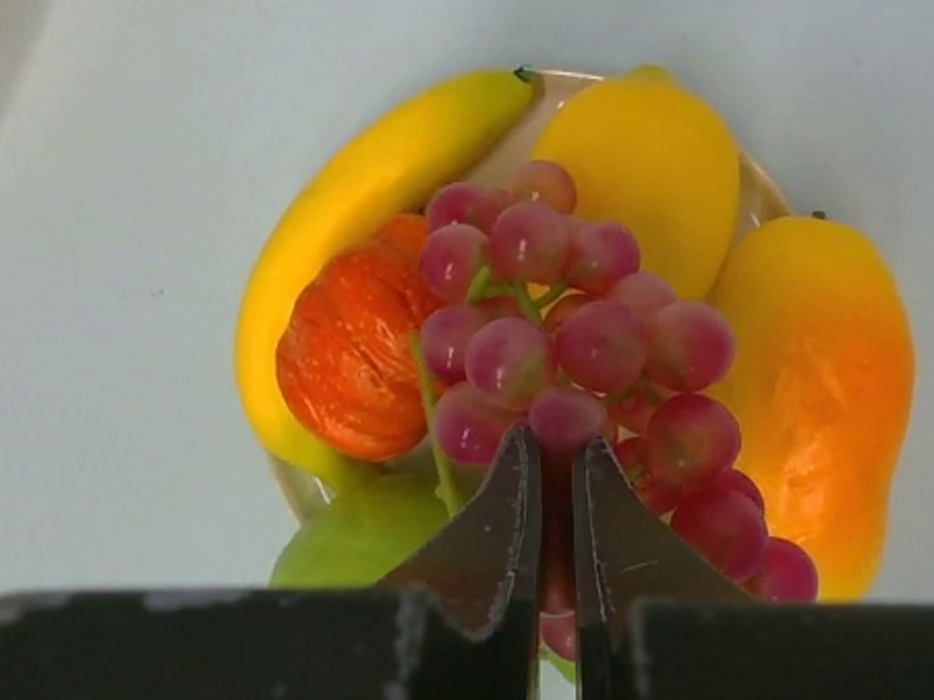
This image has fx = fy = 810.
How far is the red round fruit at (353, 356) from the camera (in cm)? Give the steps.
Real size ≈ 6.3 cm
Endpoints: (345, 454), (363, 241)
Size in pixels = √((363 - 345)² + (454 - 241)²) = 214 px
Depth = focal length · real size / size in pixels = 810 · 6.3 / 214 = 23.8 cm
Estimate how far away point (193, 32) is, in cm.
31.2
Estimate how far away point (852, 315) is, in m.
0.224
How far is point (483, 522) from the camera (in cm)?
9.8
